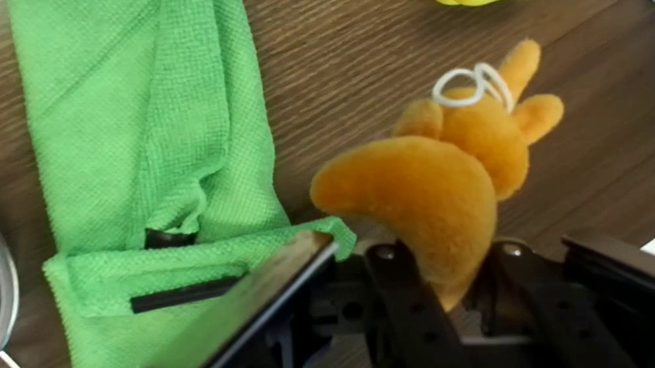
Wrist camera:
[INFO] the brown plushy at (420, 185) distance from lens: 130 mm
[INFO] true distance pixel (395, 349) to pixel (48, 116): 172 mm
[INFO] pixel (395, 349) depth: 96 mm
